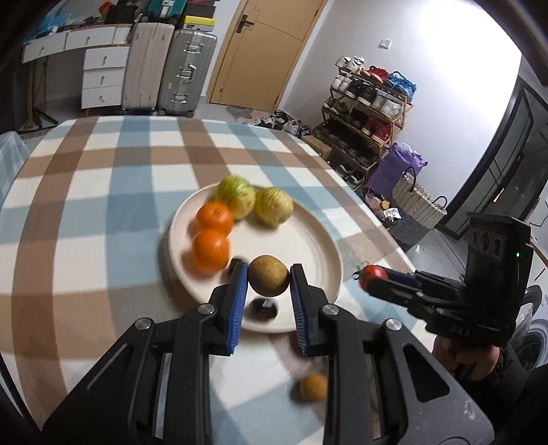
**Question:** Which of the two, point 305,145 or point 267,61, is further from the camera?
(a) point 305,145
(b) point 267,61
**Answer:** (b) point 267,61

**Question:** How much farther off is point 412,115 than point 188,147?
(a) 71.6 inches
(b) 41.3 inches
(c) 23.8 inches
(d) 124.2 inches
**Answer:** (b) 41.3 inches

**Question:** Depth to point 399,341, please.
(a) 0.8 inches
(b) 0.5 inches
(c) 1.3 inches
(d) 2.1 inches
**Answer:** (d) 2.1 inches

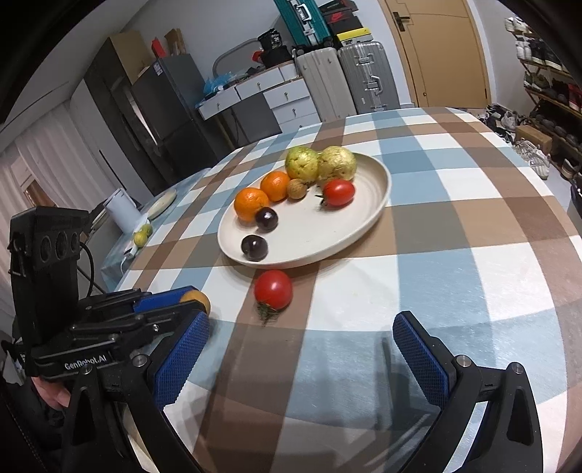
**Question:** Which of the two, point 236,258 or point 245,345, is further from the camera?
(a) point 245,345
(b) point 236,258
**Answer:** (b) point 236,258

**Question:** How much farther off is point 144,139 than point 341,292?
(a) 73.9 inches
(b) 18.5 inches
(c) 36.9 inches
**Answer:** (a) 73.9 inches

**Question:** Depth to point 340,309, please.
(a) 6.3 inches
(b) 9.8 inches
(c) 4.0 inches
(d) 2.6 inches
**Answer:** (a) 6.3 inches

